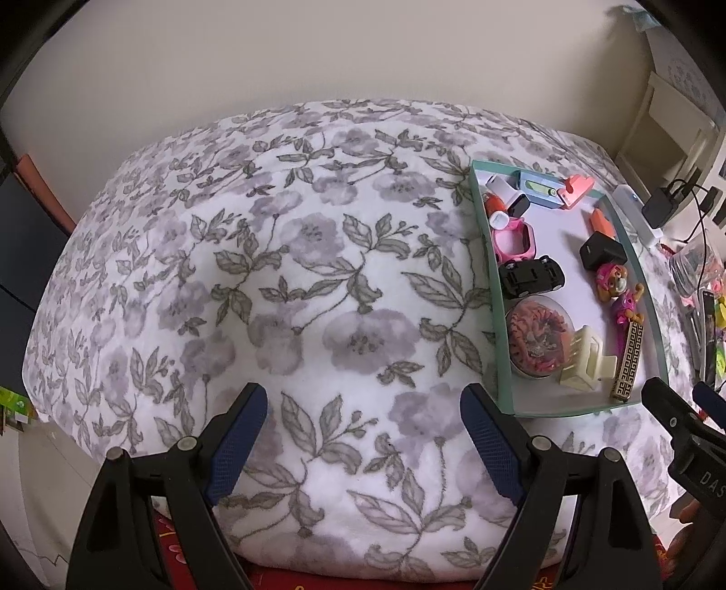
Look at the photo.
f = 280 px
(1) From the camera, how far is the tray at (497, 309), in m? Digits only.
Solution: 0.220
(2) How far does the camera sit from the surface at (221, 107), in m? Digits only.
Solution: 0.458
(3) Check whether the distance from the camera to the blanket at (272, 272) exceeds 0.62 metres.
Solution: no
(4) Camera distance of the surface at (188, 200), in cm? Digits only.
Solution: 34.8
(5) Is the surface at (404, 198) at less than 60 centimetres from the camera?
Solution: yes
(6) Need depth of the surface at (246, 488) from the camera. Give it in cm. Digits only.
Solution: 18.5
